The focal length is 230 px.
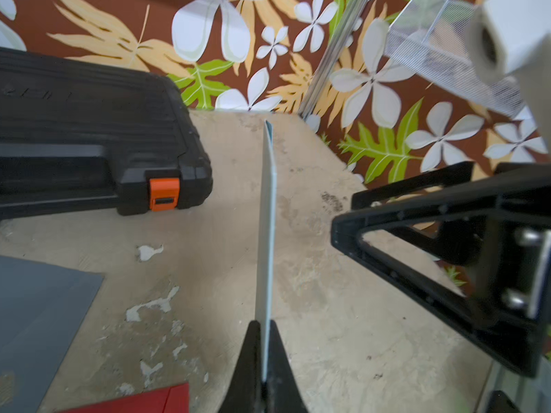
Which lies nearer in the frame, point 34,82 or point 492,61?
point 492,61

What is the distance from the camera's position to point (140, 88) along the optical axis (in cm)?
38.2

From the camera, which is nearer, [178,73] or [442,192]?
[442,192]

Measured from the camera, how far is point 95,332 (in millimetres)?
227

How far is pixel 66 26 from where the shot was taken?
35.9 cm

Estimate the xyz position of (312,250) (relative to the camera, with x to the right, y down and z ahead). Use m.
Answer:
(0.064, 0.073, 0.417)

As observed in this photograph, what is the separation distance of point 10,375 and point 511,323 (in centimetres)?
33.7

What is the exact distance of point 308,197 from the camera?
0.51 meters

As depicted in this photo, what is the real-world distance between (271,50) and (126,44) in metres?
0.34

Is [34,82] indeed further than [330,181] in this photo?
No

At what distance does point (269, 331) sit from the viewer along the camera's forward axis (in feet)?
0.27

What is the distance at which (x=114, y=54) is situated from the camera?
42.0 centimetres

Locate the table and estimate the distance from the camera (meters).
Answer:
(311, 321), 0.333 meters

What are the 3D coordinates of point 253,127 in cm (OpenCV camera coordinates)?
(-6.0, -19.7, 60.8)

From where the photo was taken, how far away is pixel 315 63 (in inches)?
28.22

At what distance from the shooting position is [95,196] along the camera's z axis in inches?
10.31

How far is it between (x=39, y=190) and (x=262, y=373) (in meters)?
0.34

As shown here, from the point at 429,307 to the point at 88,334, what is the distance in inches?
11.49

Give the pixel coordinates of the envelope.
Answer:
[267,232]
